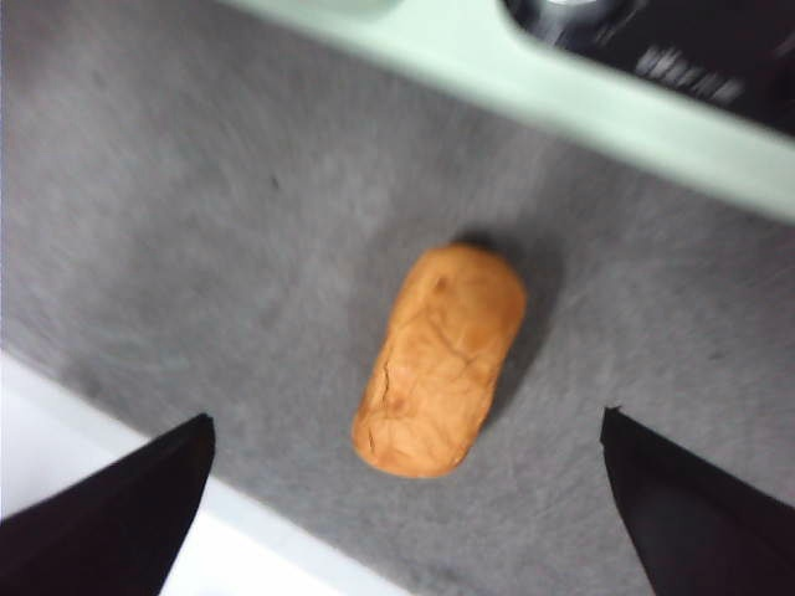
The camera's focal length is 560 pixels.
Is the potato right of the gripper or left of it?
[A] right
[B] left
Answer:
A
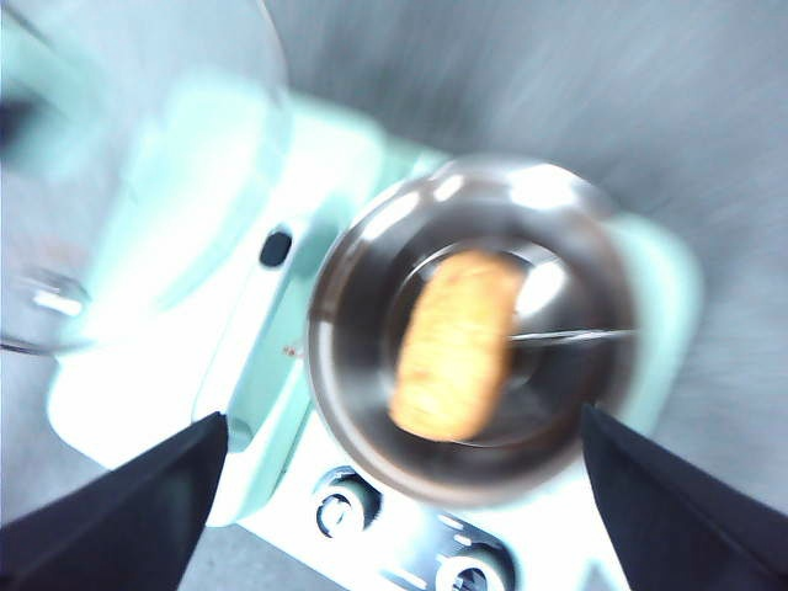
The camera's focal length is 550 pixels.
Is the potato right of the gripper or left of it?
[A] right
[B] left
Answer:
A
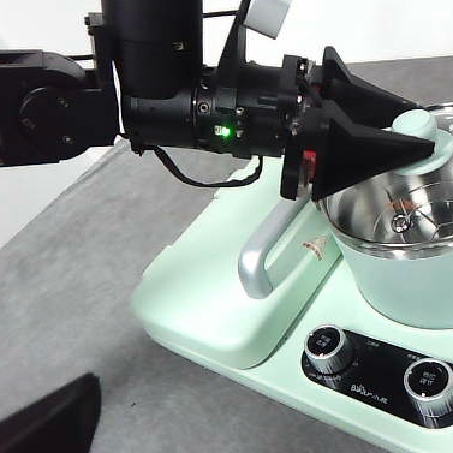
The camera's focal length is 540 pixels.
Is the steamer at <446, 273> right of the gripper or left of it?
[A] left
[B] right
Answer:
B
